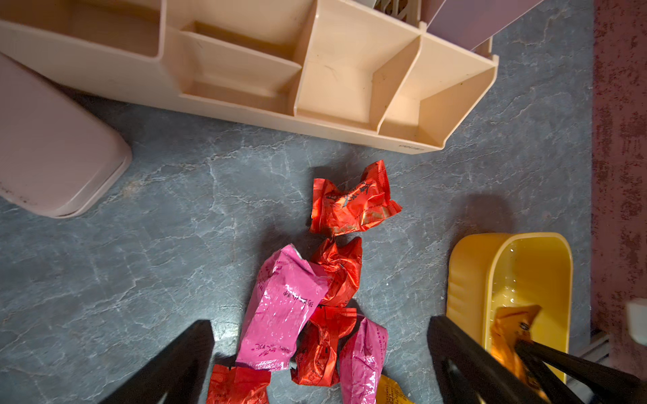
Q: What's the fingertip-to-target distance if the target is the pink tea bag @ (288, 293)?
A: roughly 93 millimeters
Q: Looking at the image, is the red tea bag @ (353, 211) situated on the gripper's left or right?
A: Looks like right.
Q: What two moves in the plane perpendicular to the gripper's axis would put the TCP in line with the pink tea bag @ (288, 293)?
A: The gripper should go 26 millimeters left and 57 millimeters down.
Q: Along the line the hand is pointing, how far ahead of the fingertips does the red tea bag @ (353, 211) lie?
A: It's 129 millimeters.
